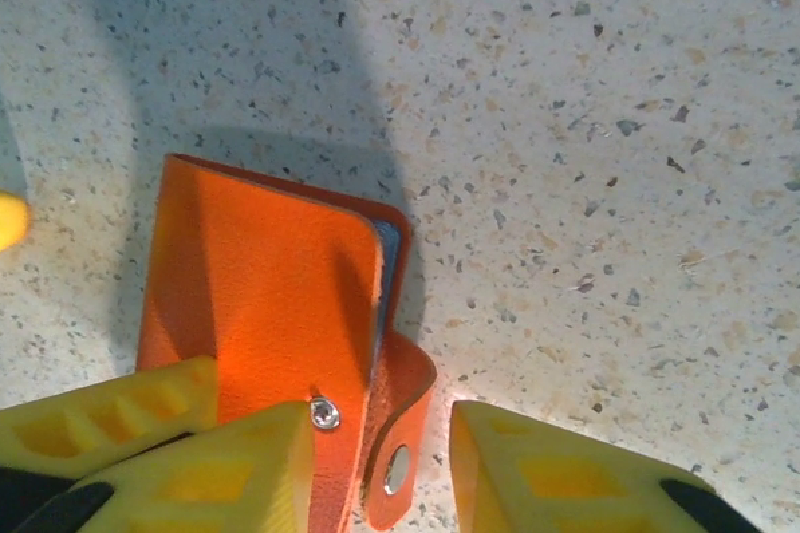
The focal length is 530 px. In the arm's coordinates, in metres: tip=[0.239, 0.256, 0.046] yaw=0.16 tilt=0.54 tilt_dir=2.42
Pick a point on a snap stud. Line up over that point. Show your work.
Snap stud: pixel (324, 413)
Where the gripper would land: (424, 379)
Error right in the picture ≈ -0.021 m
Error up in the picture ≈ -0.008 m
Picture right, in the arm's axes = (cos(yaw), sin(yaw)) = (cos(0.16), sin(0.16)) = (0.987, 0.159)
Picture up, in the arm's axes = (-sin(yaw), cos(yaw)) = (-0.159, 0.987)
Move = error right * picture right + error up * picture up = -0.021 * (0.987, 0.159) + (-0.008) * (-0.159, 0.987) = (-0.019, -0.011) m
Goal = tip + move = (0.239, 0.256) + (-0.019, -0.011) = (0.220, 0.245) m
Length of the move = sqrt((-0.019)^2 + (-0.011)^2) = 0.022 m
Lined up already (within 0.02 m)? 0.022 >= 0.02, so no
